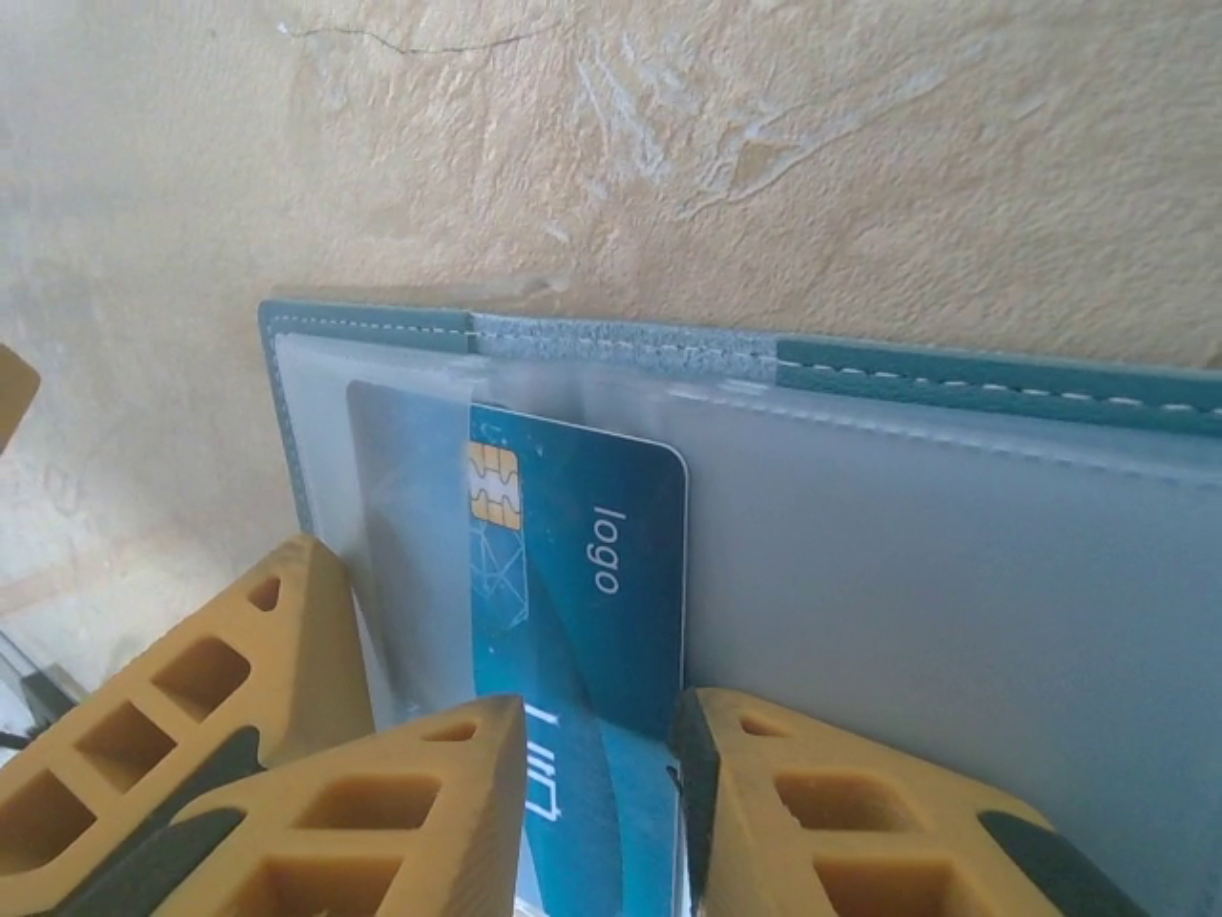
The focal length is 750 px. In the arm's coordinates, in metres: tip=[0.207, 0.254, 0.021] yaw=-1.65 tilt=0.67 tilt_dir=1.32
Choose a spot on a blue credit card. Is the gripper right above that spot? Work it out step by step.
Blue credit card: pixel (575, 575)
Spot straight below the gripper: (640, 701)
Offset right in the picture ≈ -0.010 m
Offset up in the picture ≈ 0.015 m
Picture right, in the arm's axes = (cos(yaw), sin(yaw)) = (cos(-1.65), sin(-1.65)) = (-0.079, -0.997)
Picture up, in the arm's axes = (-sin(yaw), cos(yaw)) = (0.997, -0.079)
Move = offset right × picture right + offset up × picture up = -0.010 × (-0.079, -0.997) + 0.015 × (0.997, -0.079) = (0.016, 0.009) m
New position = tip + move = (0.207, 0.254) + (0.016, 0.009) = (0.223, 0.263) m
Length of the move = √(0.016² + 0.009²) = 0.018 m
Lined up (within 0.02 m)? 0.018 < 0.02, so yes
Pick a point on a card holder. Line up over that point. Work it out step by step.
Card holder: pixel (955, 375)
Spot straight below the gripper: (640, 701)
Offset right in the picture ≈ 0.030 m
Offset up in the picture ≈ 0.048 m
Picture right, in the arm's axes = (cos(yaw), sin(yaw)) = (cos(-1.65), sin(-1.65)) = (-0.079, -0.997)
Picture up, in the arm's axes = (-sin(yaw), cos(yaw)) = (0.997, -0.079)
Move = offset right × picture right + offset up × picture up = 0.030 × (-0.079, -0.997) + 0.048 × (0.997, -0.079) = (0.045, -0.034) m
New position = tip + move = (0.207, 0.254) + (0.045, -0.034) = (0.252, 0.220) m
Length of the move = √(0.045² + (-0.034)²) = 0.056 m
Lined up before moving (within 0.02 m)? 0.056 ≥ 0.02, so no
